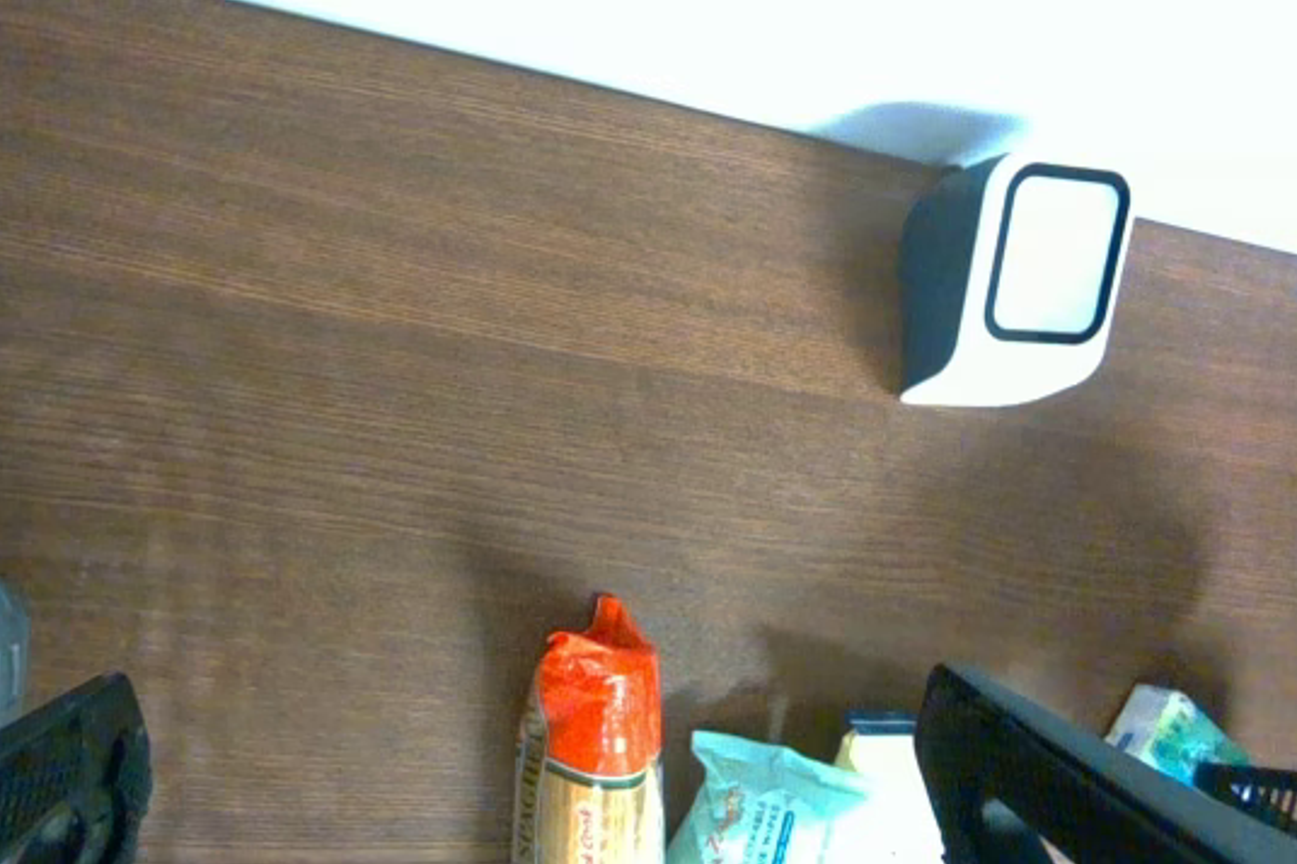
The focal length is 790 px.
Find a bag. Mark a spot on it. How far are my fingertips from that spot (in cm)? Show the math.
Where the fingertips would meet: at (530, 713), depth ≈ 9.5 cm
Bag: at (591, 732), depth ≈ 33.2 cm
Forward = object depth - fingertip depth = 33.2 - 9.5 = 23.7 cm
Right of the fingertips ≈ 2.3 cm
Down from the fingertips ≈ 9.2 cm
Distance = sqrt(forward^2 + right^2 + down^2) = sqrt(23.7^2 + 2.3^2 + 9.2^2) = 25.5 cm
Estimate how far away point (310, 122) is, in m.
0.40
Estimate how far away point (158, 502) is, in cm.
36.0
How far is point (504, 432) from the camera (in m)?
0.40
